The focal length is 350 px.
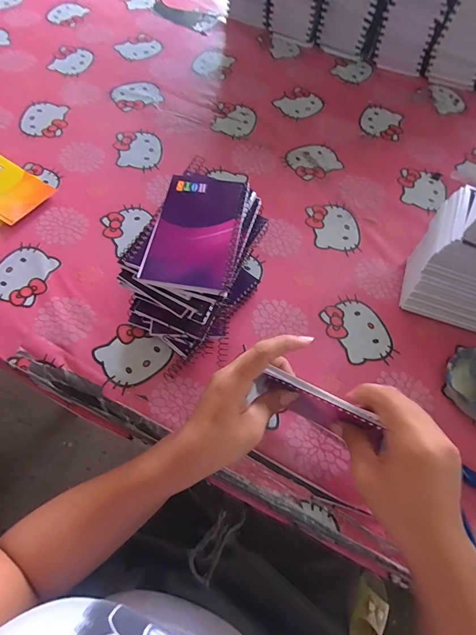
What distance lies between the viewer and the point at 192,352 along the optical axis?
1.292ft

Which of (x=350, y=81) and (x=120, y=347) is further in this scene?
(x=350, y=81)

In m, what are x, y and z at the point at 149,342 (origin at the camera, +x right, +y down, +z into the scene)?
(-0.102, 0.029, 0.409)

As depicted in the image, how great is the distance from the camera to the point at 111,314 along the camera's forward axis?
418 millimetres

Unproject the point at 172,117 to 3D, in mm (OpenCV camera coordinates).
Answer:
(-109, -333, 586)

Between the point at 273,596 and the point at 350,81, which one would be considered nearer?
the point at 273,596

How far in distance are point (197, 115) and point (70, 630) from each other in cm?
64.6

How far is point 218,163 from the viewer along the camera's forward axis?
54.0 cm

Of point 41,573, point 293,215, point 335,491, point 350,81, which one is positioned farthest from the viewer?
point 350,81

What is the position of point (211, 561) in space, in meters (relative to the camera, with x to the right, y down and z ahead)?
(-0.031, 0.284, 0.411)

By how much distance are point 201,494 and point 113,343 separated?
238 millimetres

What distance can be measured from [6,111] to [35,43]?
17.4 centimetres

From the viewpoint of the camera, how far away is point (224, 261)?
32.2 cm

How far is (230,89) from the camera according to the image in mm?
621

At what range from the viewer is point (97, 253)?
452mm

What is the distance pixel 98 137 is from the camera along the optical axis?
551 millimetres

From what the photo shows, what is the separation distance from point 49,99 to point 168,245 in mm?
457

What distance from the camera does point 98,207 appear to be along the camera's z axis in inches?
19.19

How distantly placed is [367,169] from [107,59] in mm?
502

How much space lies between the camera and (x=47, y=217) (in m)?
0.48

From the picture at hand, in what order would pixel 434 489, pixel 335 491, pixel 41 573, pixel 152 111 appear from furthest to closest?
pixel 152 111 → pixel 335 491 → pixel 41 573 → pixel 434 489

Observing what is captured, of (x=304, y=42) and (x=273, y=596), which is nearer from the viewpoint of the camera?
(x=273, y=596)

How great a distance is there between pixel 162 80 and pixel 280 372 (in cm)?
59.1
